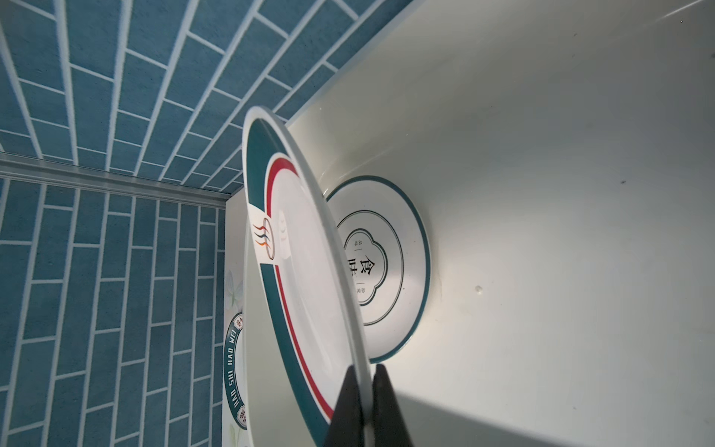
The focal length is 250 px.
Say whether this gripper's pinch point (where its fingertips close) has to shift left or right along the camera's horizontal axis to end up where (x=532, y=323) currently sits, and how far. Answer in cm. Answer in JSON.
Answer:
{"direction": "right", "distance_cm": 11.4}

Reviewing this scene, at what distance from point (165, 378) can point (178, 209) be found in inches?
13.70

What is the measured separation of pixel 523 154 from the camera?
0.590 feet

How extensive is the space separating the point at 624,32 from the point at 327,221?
8.06 inches

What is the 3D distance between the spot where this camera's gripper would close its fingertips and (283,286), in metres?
0.121

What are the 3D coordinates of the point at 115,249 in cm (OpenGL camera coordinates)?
(-50.6, -3.0, -51.3)

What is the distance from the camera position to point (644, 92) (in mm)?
140

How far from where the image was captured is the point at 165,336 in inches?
21.51

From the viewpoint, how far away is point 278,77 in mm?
320

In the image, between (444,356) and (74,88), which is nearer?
(444,356)

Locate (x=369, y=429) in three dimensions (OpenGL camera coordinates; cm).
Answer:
(0.2, -5.2, -7.1)

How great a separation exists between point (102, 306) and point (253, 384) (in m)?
0.447

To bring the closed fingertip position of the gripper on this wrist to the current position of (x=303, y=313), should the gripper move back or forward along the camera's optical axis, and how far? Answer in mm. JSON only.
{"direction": "forward", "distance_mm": 81}

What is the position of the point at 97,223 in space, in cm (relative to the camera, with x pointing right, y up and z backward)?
(-52.9, 1.8, -50.0)

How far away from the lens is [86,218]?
48.9 cm

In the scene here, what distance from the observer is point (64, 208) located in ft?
1.550

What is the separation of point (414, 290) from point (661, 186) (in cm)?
16.6

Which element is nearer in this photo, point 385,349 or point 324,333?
point 324,333

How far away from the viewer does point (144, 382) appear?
1.668 feet

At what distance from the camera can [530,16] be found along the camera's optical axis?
5.98 inches

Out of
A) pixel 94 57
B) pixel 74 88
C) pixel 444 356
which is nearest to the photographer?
pixel 444 356

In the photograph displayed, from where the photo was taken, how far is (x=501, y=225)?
0.186 metres

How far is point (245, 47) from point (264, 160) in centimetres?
20.1

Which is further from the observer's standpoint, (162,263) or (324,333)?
(162,263)

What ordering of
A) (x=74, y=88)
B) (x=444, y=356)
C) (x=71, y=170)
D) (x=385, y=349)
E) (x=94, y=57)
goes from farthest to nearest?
(x=71, y=170), (x=74, y=88), (x=94, y=57), (x=385, y=349), (x=444, y=356)

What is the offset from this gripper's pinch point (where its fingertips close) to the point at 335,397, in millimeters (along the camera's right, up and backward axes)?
(-14, -34, -44)

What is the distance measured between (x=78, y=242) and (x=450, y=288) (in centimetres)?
66.9
